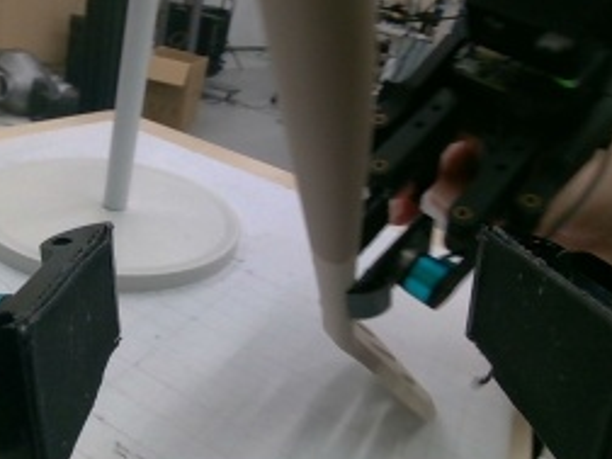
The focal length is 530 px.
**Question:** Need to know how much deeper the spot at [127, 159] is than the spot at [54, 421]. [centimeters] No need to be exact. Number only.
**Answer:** 32

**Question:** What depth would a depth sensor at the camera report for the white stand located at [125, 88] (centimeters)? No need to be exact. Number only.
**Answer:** 36

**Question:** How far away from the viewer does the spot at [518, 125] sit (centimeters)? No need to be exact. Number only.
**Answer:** 21

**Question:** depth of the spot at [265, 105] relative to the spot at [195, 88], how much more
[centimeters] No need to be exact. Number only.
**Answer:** 86

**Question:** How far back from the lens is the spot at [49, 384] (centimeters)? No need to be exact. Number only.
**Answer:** 7

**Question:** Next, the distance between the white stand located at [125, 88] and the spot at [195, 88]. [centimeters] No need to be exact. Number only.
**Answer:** 253

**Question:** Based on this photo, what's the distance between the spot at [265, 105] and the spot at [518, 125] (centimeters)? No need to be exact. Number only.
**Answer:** 354

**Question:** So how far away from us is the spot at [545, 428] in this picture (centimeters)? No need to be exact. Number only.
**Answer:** 8

